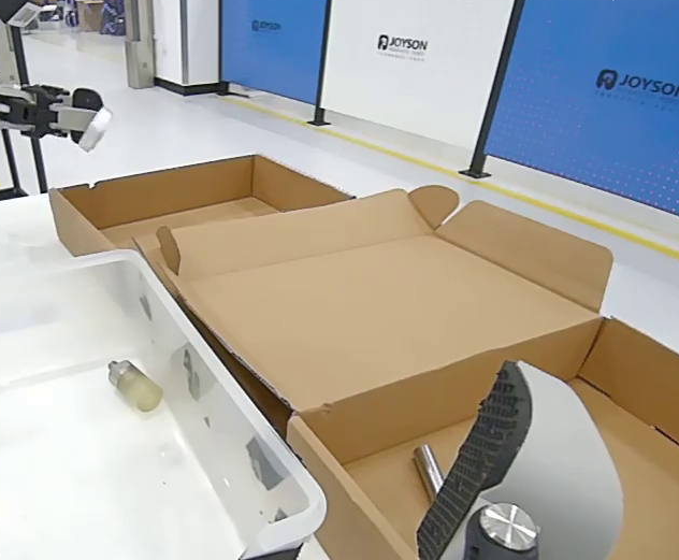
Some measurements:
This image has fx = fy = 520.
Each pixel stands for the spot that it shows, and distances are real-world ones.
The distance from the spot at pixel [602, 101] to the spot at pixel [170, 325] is 312 cm.
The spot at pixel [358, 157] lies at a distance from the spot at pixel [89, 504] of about 324 cm.
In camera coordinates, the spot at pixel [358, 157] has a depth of 341 cm.
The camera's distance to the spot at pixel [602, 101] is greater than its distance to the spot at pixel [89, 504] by 267 cm.
